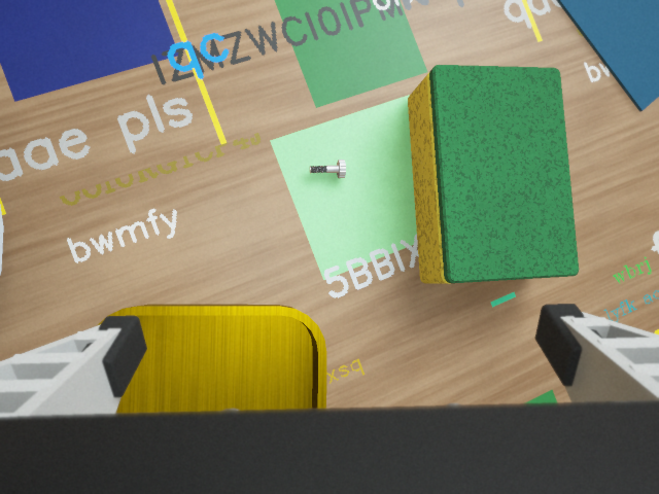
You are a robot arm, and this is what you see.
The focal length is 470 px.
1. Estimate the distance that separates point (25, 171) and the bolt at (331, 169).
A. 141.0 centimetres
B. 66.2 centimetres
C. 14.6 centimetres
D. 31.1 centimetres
C. 14.6 centimetres
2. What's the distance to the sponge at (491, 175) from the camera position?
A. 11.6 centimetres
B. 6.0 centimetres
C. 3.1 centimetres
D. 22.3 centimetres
D. 22.3 centimetres
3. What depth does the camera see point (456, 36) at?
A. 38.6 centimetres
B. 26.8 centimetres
B. 26.8 centimetres
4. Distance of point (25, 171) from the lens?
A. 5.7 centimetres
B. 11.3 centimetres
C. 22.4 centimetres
C. 22.4 centimetres
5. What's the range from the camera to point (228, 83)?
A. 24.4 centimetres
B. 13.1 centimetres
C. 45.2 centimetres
A. 24.4 centimetres
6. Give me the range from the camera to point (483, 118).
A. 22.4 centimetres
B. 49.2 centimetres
A. 22.4 centimetres
